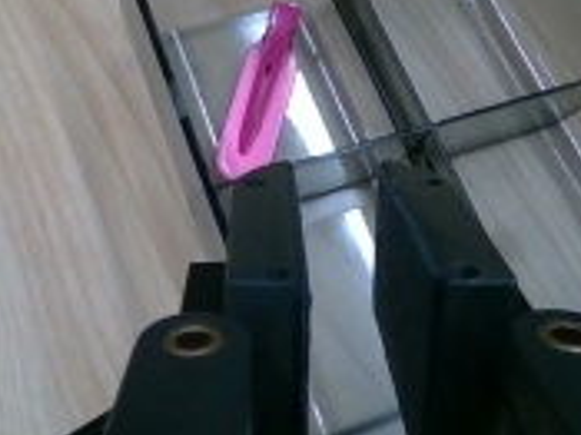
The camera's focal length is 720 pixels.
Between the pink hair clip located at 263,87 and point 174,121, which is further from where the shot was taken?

pink hair clip located at 263,87

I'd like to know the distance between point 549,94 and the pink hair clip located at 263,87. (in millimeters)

75

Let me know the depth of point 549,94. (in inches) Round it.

7

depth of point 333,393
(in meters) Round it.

0.18

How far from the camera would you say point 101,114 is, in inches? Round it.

8

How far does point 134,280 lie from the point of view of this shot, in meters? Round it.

0.18

